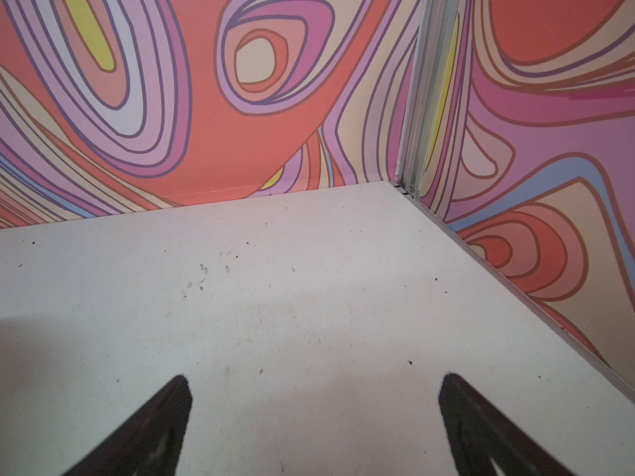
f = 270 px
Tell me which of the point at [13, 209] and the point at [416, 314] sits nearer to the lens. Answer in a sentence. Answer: Checking the point at [13, 209] against the point at [416, 314], the one with less depth is the point at [416, 314].
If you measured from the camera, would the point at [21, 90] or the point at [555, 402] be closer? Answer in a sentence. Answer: Between the point at [21, 90] and the point at [555, 402], the lens is nearest to the point at [555, 402].
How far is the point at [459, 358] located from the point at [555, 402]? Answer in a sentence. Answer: The Euclidean distance from the point at [459, 358] to the point at [555, 402] measures 6.2 cm.
